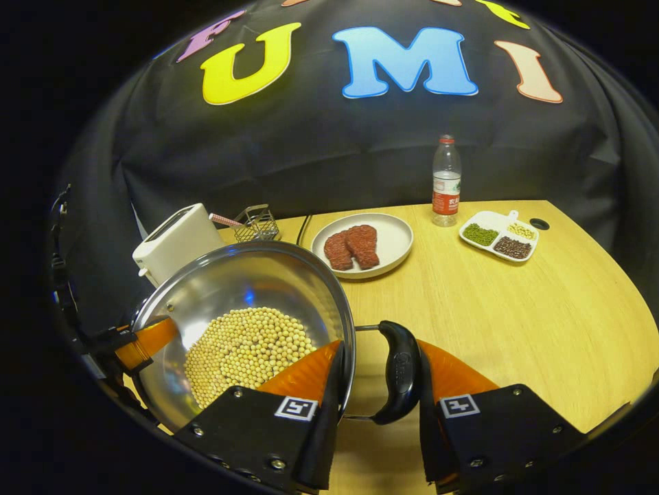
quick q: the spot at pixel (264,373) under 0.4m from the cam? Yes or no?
yes
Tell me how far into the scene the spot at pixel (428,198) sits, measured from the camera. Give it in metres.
Its depth is about 0.54m.
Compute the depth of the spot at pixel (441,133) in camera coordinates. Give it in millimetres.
420mm or so.
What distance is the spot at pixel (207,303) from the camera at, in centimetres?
26cm.
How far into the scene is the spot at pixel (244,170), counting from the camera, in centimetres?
About 56cm.
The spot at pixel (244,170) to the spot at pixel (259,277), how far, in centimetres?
approx 44cm
